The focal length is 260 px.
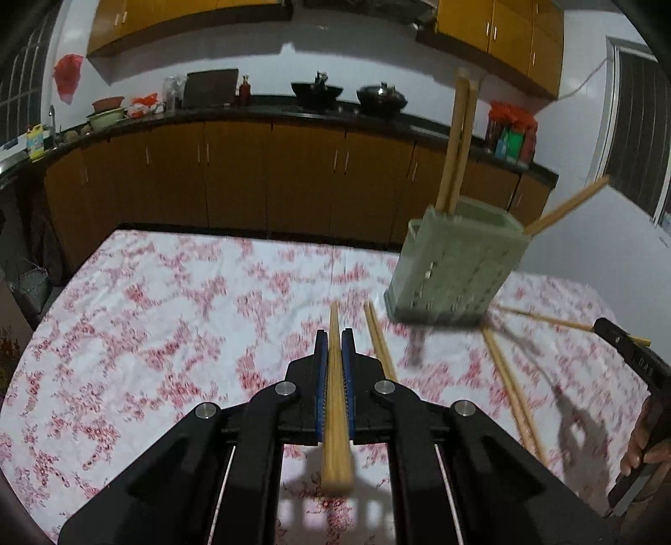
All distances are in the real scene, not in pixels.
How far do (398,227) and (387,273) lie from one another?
124.2 cm

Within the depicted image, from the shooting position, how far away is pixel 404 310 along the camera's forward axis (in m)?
0.287

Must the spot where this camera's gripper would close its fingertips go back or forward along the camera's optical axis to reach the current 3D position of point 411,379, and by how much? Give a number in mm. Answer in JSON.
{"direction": "forward", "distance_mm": 105}

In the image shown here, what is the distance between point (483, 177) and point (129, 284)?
1.699 m

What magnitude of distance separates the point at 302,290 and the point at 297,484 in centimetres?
22.0

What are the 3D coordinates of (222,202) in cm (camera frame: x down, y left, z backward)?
(-41.0, 65.4, -137.7)

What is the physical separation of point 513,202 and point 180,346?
6.223 ft

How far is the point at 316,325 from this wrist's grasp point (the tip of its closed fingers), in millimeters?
148

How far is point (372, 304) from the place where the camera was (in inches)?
12.30

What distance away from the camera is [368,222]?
1514 mm

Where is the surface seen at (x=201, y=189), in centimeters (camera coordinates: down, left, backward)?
(-48.4, 77.5, -131.0)

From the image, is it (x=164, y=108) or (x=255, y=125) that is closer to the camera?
(x=255, y=125)

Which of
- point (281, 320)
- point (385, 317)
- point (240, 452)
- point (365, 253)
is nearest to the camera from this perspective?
point (240, 452)

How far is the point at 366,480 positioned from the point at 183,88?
2183 millimetres

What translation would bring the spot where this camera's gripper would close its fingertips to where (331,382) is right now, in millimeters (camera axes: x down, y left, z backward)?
(6, 1, 40)

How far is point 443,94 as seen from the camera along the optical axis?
4.836 feet

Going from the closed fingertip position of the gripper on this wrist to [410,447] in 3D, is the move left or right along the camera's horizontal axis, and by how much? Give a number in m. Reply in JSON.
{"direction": "right", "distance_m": 0.019}

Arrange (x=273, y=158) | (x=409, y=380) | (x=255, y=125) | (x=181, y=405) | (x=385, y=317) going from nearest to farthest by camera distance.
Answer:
(x=181, y=405), (x=409, y=380), (x=385, y=317), (x=255, y=125), (x=273, y=158)

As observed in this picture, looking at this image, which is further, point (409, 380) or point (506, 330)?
point (506, 330)

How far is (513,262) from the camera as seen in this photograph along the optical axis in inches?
9.46

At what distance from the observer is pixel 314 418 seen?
67mm

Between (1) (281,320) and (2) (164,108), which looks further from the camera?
(2) (164,108)

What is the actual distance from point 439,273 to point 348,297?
11.7 centimetres

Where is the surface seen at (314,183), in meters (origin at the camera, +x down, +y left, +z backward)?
(-0.484, 0.109, -1.349)

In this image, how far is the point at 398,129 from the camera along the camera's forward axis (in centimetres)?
118.2

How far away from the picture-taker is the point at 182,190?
4.265 feet

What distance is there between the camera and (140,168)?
1164 millimetres
